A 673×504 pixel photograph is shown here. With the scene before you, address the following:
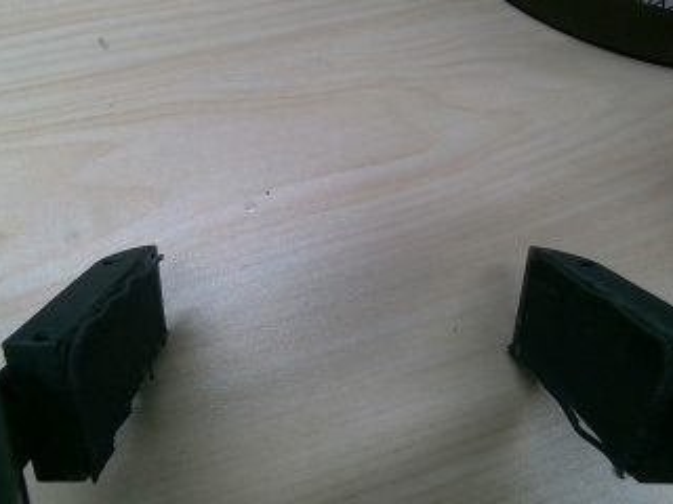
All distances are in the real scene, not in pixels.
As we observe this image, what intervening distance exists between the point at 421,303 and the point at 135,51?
125 mm

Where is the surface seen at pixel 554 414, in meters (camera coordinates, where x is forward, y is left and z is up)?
(0.105, -0.048, -0.036)

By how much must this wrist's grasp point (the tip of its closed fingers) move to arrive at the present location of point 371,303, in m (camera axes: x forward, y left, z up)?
(0.001, -0.007, -0.005)

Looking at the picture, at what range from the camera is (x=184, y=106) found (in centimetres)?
13.9

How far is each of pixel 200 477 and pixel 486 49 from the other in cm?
15.5

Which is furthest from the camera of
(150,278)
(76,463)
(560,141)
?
(560,141)

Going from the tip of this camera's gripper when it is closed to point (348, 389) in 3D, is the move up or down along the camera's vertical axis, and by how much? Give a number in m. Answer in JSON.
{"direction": "down", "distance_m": 0.024}

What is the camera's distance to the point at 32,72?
0.143m

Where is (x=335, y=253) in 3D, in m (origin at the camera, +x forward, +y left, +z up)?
(0.120, 0.001, 0.000)

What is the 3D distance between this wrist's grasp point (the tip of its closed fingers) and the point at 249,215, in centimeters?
3.2

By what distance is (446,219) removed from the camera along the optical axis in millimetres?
127

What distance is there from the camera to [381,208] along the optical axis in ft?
0.417

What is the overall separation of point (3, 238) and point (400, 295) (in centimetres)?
10.6

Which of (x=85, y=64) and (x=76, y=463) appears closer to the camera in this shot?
(x=76, y=463)

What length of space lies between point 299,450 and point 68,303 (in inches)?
2.25

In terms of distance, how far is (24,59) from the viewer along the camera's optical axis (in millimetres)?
145

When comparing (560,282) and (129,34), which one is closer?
(560,282)

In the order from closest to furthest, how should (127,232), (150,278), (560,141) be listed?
(150,278) < (127,232) < (560,141)

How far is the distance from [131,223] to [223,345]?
43 mm

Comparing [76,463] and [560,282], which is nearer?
[76,463]

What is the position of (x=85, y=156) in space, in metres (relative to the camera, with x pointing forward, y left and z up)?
(0.129, 0.074, 0.028)

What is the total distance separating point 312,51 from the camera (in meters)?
0.154

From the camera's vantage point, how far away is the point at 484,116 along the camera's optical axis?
0.144m

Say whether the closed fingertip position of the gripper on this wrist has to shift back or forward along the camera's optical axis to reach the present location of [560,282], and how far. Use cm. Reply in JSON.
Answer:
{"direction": "back", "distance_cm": 2.9}

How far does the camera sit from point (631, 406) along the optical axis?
7.0 cm

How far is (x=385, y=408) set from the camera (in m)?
0.103

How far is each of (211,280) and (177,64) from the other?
80 millimetres
